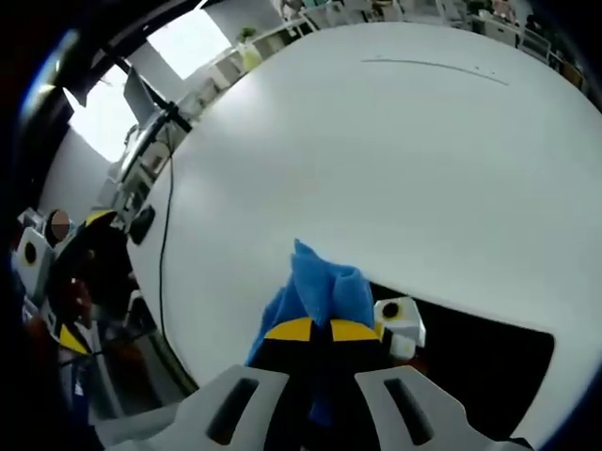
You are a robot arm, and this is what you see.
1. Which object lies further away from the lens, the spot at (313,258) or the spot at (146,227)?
the spot at (146,227)
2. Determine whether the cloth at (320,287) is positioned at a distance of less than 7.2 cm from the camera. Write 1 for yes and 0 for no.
0
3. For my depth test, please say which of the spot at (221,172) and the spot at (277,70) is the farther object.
the spot at (277,70)
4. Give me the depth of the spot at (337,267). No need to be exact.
approx. 12 cm
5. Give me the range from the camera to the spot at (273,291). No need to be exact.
approx. 16 cm
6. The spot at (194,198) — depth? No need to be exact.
approx. 27 cm
